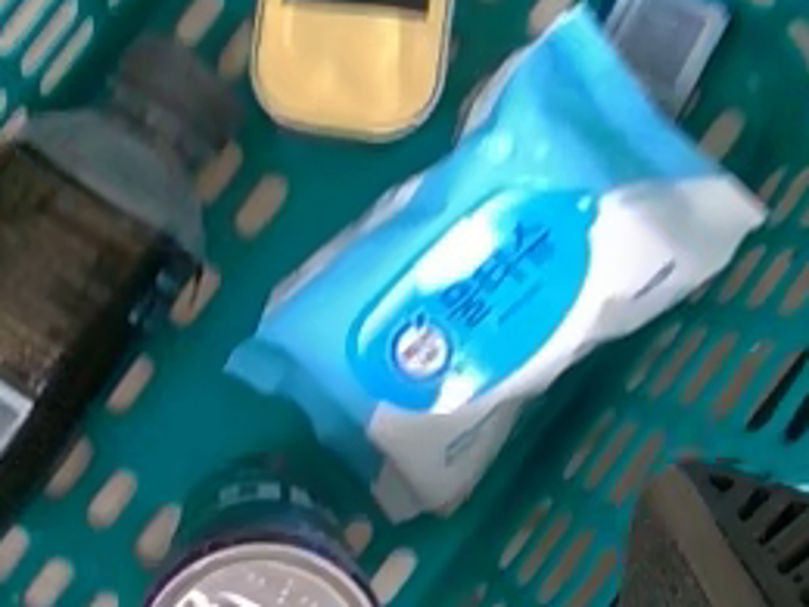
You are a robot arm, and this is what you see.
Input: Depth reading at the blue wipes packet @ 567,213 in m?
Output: 0.333 metres.
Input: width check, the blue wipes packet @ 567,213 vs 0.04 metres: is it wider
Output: Yes.
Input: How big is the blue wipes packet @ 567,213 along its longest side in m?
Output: 0.142 metres.
